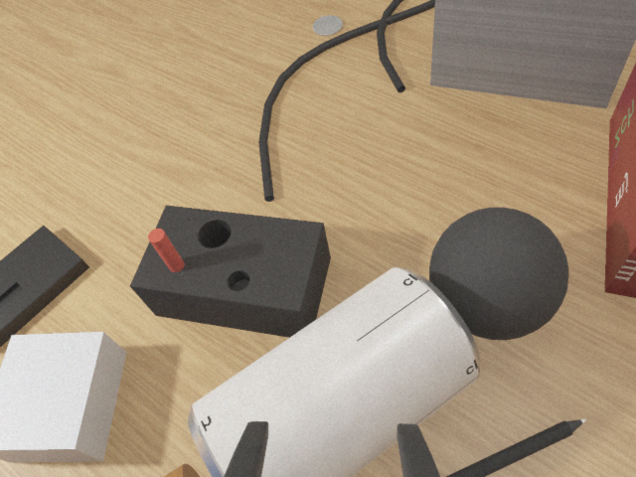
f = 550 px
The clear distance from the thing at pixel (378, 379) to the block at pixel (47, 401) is 5.8 cm.
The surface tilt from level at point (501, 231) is 9 deg.
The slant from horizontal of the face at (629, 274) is 90 deg.
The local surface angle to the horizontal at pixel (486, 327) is 83 deg.
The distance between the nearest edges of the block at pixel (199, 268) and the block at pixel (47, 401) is 2.6 cm.
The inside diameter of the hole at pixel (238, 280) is 1.2 cm.
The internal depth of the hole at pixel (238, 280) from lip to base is 1.0 cm.
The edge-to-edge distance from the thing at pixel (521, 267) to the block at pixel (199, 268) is 6.0 cm.
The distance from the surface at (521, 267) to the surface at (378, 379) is 8.2 cm.
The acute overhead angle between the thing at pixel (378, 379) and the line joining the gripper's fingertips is 35 deg.
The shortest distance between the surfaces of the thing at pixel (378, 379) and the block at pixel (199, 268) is 0.9 cm.
